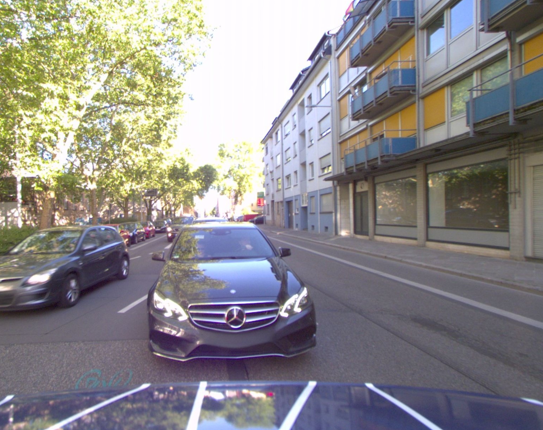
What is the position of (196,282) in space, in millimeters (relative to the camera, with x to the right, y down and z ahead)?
(-914, 795, 3679)

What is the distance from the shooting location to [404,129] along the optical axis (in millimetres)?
15741

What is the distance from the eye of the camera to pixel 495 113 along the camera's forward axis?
31.2 feet

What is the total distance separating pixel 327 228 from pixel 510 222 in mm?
14686

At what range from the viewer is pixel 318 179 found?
26.2 metres

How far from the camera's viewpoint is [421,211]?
576 inches

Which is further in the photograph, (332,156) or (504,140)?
(332,156)

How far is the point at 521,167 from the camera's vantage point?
34.7 feet

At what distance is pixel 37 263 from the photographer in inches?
202

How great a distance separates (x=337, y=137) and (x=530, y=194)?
522 inches

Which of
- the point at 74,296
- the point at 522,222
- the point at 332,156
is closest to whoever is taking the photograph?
the point at 74,296

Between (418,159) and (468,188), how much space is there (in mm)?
7057

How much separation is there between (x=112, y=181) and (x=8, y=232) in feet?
45.7

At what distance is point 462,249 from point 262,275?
10727 mm

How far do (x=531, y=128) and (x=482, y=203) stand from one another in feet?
36.6

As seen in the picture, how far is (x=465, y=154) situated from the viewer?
12.4m

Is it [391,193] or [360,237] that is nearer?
[391,193]

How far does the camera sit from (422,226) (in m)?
14.6

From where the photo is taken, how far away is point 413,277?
969cm

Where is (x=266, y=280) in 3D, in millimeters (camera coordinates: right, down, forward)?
(-109, 759, 3787)

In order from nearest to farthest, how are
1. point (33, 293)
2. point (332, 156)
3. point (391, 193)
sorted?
point (33, 293) < point (391, 193) < point (332, 156)

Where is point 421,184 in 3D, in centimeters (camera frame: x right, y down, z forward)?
(572, -122, 1460)

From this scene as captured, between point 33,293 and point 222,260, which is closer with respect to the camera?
point 33,293
